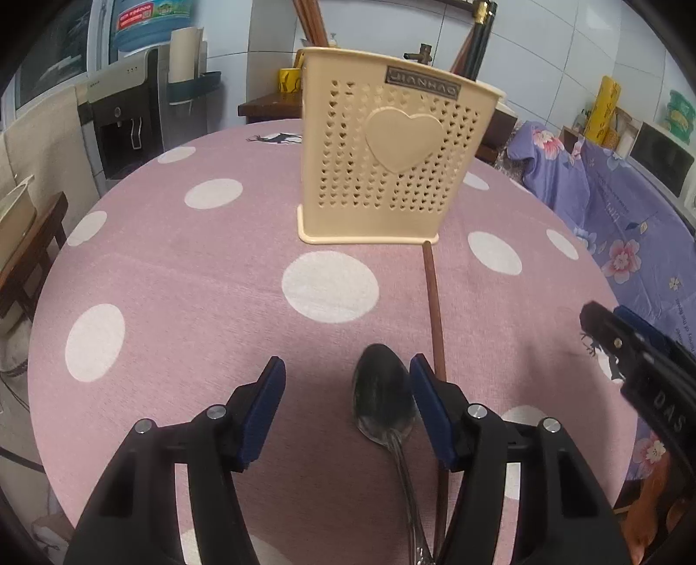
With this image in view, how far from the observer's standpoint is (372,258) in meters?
0.220

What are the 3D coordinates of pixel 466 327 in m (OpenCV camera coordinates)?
(0.089, 0.027, 0.186)

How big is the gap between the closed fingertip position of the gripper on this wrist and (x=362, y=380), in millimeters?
15

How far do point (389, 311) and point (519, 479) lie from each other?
0.152 meters

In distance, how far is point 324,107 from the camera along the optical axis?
13.4 centimetres

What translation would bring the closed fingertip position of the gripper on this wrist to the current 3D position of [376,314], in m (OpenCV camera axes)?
(0.019, -0.019, 0.053)

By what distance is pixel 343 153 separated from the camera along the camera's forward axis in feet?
0.535

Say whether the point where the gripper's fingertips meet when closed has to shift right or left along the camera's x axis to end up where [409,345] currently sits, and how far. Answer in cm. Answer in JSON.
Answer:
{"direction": "right", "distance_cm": 4.0}

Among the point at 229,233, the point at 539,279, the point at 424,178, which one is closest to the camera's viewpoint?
the point at 424,178

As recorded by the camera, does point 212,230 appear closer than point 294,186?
Yes

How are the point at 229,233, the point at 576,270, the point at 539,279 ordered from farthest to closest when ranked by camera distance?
the point at 576,270 → the point at 539,279 → the point at 229,233

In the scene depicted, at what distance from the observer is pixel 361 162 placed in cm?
17.2

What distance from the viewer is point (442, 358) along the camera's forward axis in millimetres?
164

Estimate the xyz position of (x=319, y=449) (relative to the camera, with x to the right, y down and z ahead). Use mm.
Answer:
(-15, 82, 121)

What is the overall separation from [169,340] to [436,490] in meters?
0.186

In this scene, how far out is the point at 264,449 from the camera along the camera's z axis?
116 millimetres

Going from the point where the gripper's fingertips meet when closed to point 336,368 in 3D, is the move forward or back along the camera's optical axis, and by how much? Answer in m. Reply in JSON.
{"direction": "forward", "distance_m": 0.023}

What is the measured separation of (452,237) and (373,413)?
0.202 m

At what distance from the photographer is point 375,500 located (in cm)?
10.5

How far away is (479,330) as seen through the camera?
0.609ft

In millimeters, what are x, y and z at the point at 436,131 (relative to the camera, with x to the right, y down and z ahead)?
(61, -112, 154)

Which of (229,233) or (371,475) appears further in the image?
(229,233)

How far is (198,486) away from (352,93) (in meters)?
0.191

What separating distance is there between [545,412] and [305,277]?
0.212 m

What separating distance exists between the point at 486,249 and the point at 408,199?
119 millimetres

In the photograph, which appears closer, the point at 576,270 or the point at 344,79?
the point at 344,79

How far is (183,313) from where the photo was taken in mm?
160
